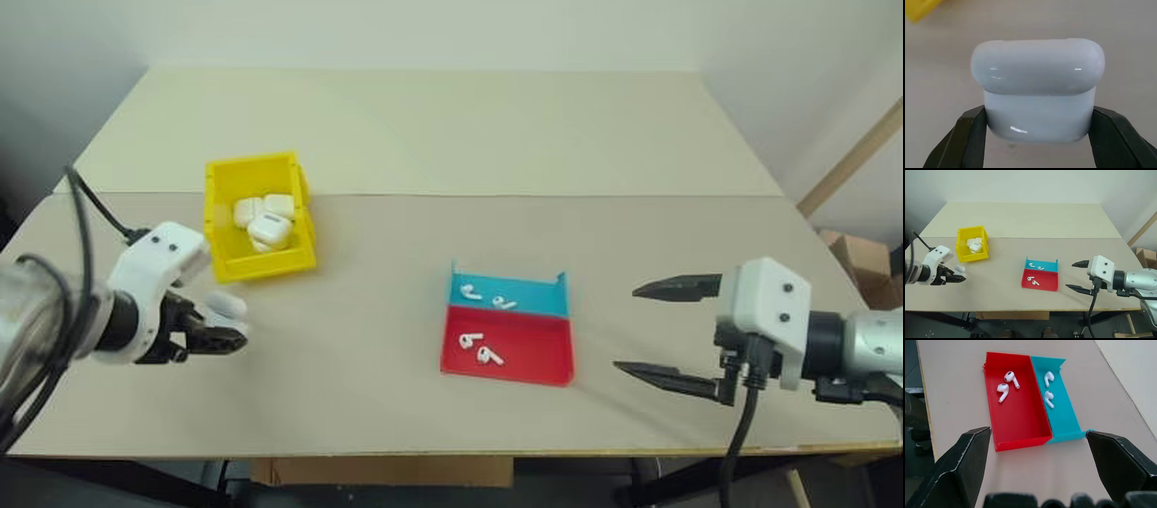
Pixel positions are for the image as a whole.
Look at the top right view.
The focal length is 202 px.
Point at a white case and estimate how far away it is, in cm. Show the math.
Location: (1037, 94)
Opposite edges: (984, 90), (1095, 90)
Apparent size = 1095 - 984 = 111 px
Real size ≈ 4.6 cm
Distance = focal length * real size / apparent size = 202 * 4.6 / 111 = 8.4 cm
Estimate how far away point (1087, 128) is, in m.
0.09
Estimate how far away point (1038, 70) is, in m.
0.07
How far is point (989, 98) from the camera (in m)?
0.09
